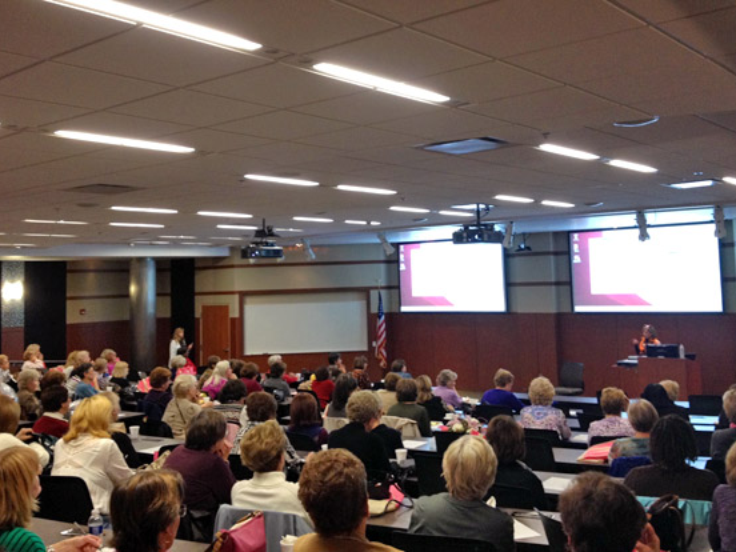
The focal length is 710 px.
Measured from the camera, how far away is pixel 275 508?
3.72 metres

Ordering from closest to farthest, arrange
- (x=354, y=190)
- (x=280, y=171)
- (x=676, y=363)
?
(x=280, y=171) < (x=354, y=190) < (x=676, y=363)

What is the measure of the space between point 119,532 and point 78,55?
6.80ft

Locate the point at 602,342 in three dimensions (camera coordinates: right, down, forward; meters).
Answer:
(4.93, 1.39, 14.93)

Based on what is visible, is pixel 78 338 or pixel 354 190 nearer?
pixel 354 190

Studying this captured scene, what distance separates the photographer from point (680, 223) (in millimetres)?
13055

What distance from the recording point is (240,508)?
350 cm

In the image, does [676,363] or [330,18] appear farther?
[676,363]

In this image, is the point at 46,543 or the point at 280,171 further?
the point at 280,171

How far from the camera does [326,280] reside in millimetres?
18034

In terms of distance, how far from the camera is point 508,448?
13.5 feet

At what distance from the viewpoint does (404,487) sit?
17.5ft

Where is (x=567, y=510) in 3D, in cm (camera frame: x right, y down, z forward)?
(71, 83, 251)

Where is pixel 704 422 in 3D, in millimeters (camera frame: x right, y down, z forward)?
(3433, 1489, 7207)

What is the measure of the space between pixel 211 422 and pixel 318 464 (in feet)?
5.85

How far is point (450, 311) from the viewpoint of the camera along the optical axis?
16.6m

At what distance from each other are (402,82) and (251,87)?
0.82 meters

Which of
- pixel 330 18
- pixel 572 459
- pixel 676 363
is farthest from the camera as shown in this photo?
pixel 676 363

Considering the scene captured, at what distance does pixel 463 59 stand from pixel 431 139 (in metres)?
1.91

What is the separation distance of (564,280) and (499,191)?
7.16 metres

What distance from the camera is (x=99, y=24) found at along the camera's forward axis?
2.89 m

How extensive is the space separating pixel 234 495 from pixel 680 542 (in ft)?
7.22

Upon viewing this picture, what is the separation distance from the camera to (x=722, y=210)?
36.8ft
